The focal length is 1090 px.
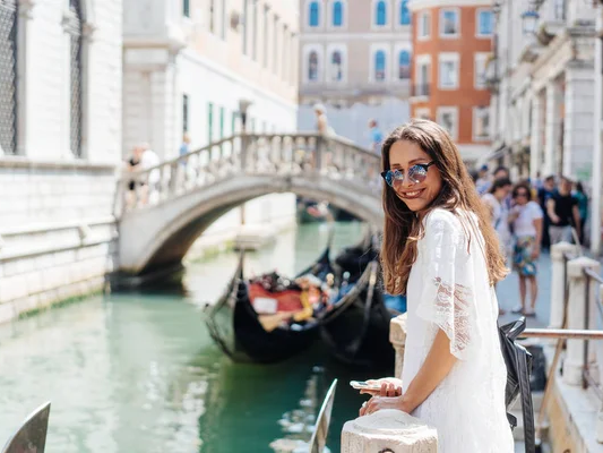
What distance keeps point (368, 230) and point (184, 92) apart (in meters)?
4.90

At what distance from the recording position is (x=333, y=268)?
578 inches

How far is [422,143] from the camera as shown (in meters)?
2.32

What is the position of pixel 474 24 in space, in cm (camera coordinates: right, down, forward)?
(618, -721, 3892)

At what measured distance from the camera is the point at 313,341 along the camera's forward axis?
10992mm

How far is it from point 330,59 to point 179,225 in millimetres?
31874

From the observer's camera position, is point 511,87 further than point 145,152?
Yes

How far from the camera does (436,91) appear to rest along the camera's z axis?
3933cm

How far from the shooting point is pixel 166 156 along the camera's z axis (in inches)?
692

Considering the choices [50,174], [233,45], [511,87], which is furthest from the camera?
[511,87]

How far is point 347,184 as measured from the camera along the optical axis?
15.5m

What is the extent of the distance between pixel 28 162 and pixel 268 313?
3.27 meters

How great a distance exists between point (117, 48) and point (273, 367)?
21.3 ft

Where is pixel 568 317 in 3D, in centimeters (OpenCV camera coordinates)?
(152, 52, 620)

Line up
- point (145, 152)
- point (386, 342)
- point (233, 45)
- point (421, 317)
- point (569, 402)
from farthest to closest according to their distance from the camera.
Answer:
point (233, 45) > point (145, 152) > point (386, 342) > point (569, 402) > point (421, 317)

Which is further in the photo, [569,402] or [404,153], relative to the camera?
[569,402]

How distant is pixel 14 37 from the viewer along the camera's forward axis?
39.8 ft

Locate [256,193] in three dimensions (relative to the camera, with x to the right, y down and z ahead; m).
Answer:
(-0.65, -0.48, 15.76)

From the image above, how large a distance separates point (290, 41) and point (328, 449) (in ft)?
84.3

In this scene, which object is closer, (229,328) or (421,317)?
(421,317)

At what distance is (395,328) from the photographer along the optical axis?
14.8 ft

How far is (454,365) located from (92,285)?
12.2 m

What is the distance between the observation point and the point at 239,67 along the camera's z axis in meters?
23.8
